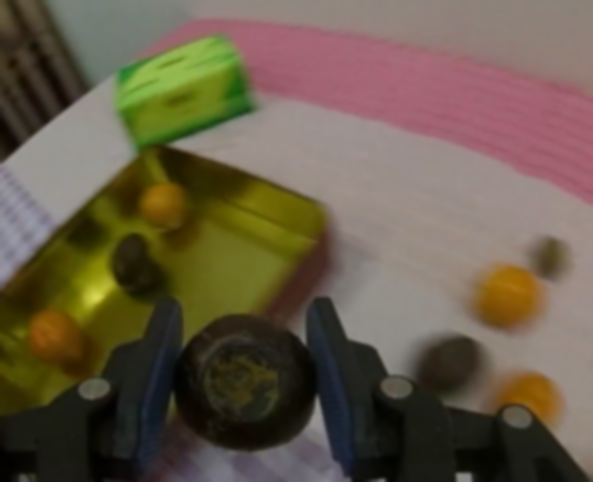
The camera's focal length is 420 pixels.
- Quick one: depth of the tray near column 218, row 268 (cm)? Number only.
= 29.5
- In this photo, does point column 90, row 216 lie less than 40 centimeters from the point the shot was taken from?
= yes
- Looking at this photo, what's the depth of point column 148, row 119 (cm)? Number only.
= 37.5
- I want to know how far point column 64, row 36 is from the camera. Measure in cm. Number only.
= 98.0
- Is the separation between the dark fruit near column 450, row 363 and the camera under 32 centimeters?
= yes
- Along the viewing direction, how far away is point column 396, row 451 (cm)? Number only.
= 6.8
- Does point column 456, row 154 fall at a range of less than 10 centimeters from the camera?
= no
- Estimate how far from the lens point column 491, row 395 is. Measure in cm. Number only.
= 20.7
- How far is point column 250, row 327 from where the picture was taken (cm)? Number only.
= 10.4
